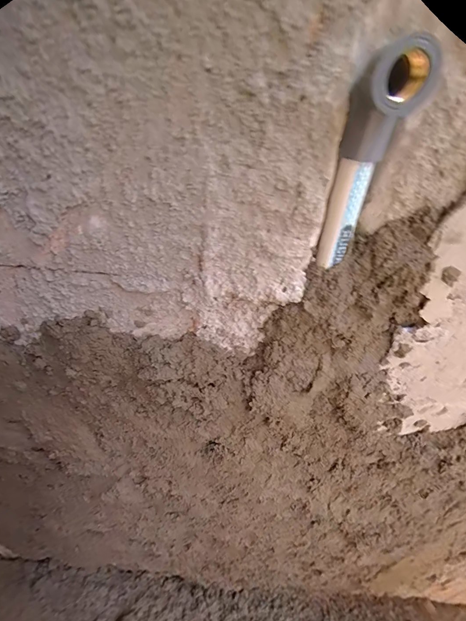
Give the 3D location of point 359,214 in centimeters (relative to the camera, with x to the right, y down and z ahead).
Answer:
(9.5, -7.2, 22.4)

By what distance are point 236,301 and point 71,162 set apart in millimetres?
160

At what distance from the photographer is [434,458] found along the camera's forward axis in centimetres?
34.8

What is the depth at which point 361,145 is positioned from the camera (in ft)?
0.638

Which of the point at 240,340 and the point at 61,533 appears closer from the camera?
the point at 240,340

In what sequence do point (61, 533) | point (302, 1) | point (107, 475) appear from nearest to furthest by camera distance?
point (302, 1), point (107, 475), point (61, 533)

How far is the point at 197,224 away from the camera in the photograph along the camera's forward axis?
0.225 meters

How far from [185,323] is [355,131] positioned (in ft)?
0.666

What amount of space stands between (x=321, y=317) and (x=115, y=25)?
231mm

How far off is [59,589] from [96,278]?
878mm

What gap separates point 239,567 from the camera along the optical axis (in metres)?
0.621

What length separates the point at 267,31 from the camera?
16.4cm

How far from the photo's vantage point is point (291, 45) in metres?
0.166

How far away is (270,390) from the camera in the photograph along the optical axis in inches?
11.92

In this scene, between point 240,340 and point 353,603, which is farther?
point 353,603

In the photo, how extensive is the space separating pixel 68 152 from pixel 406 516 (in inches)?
23.63

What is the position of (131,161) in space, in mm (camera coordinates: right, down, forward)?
(-70, -102, 205)

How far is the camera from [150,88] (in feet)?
0.596

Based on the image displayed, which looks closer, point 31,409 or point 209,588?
point 31,409

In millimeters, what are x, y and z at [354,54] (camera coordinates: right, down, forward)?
(68, -144, 169)

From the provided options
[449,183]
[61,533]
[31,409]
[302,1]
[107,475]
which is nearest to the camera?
[302,1]

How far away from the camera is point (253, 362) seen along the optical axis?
1.001ft

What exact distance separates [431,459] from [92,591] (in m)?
0.844
